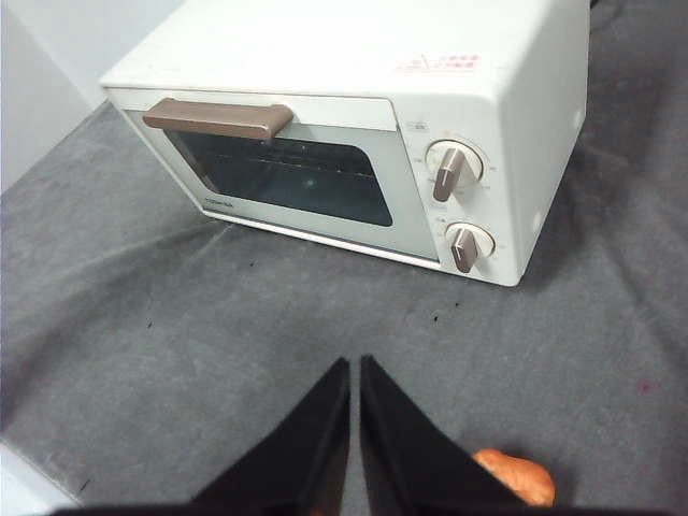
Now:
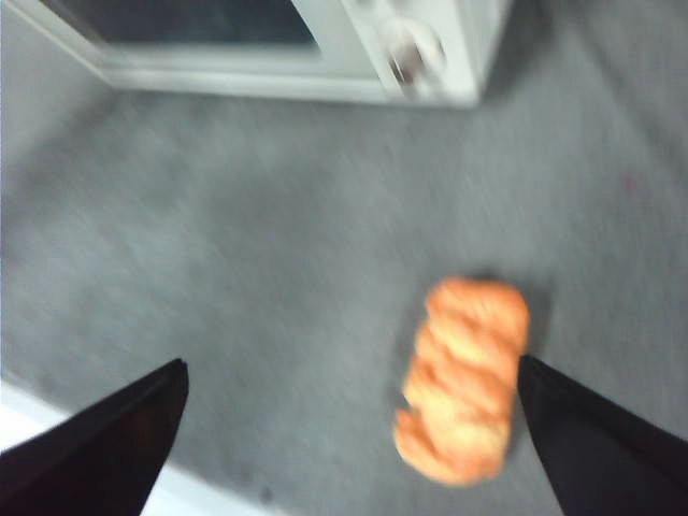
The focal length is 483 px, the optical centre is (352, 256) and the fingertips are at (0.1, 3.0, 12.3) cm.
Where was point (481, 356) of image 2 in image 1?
out of view
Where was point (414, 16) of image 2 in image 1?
[477, 225]
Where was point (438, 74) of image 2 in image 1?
[489, 267]
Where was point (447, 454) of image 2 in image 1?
out of view
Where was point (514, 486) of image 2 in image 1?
out of view
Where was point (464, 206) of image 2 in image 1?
[500, 381]
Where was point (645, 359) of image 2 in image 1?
out of view
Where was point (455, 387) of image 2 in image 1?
out of view
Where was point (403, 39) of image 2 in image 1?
[466, 239]
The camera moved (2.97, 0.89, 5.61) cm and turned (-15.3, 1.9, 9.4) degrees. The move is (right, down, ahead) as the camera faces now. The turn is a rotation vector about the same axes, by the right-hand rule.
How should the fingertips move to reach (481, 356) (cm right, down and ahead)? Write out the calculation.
In image 1: out of view, so can't triangulate
Depth by eye ~ 25.7 cm
Right of the camera = (x - centre x) * depth / focal length = (481 - 352) * 25.7 / 483 = 6.9 cm
Down from the camera = (y - centre y) * depth / focal length = (356 - 256) * 25.7 / 483 = 5.3 cm
Offset = (right, down, depth) - fingertips = (6.9, 5.3, 25.7) - (0.1, 3.0, 12.3) = (6.8, 2.3, 13.4) cm
Between the fingers? no
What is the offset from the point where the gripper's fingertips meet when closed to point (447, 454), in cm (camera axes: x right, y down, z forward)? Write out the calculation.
In image 1: out of view, so can't triangulate
Depth by eye ~ 24.9 cm
Right of the camera = (x - centre x) * depth / focal length = (447 - 352) * 24.9 / 483 = 4.9 cm
Down from the camera = (y - centre y) * depth / focal length = (454 - 256) * 24.9 / 483 = 10.2 cm
Offset = (right, down, depth) - fingertips = (4.9, 10.2, 24.9) - (0.1, 3.0, 12.3) = (4.8, 7.2, 12.6) cm
Between the fingers? no
